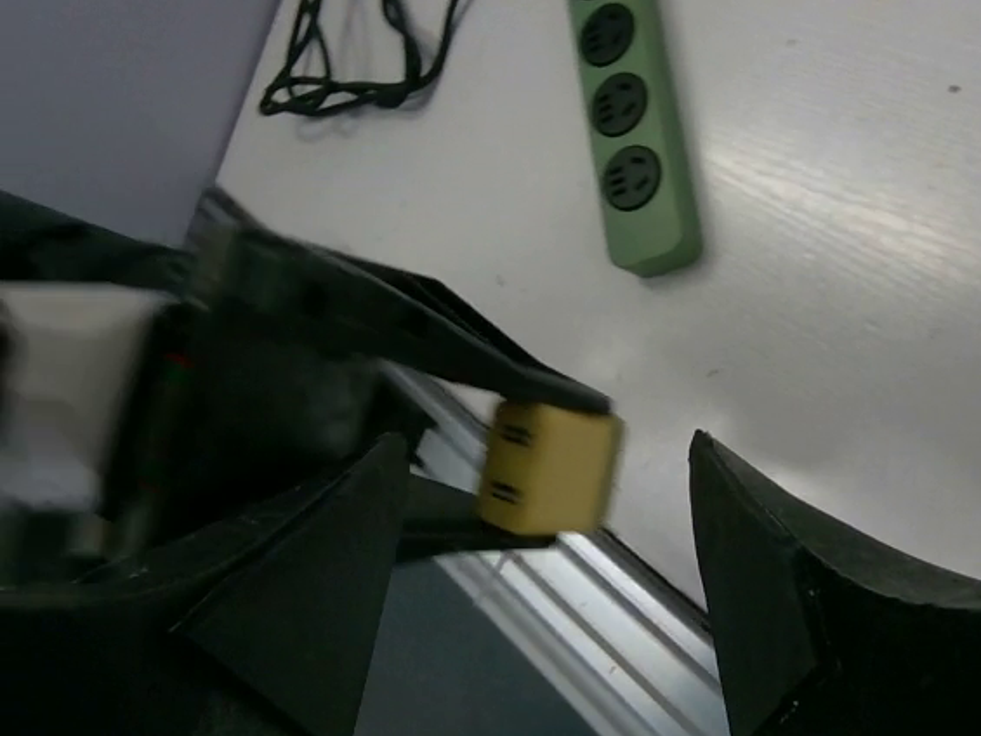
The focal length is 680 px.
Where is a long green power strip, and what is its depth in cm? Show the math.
Pixel: (650, 210)
Endpoints: (586, 117), (676, 102)
Apparent size = √((676 - 586)² + (117 - 102)²) = 91 px
Physical size ≈ 5.1 cm
Distance from the camera = focal length · physical size / apparent size = 680 · 5.1 / 91 = 38.1 cm
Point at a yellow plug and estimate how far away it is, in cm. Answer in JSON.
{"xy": [549, 455], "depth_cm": 20.7}
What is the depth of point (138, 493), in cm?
14.9
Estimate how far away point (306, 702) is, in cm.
9.4
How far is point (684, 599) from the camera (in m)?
0.371
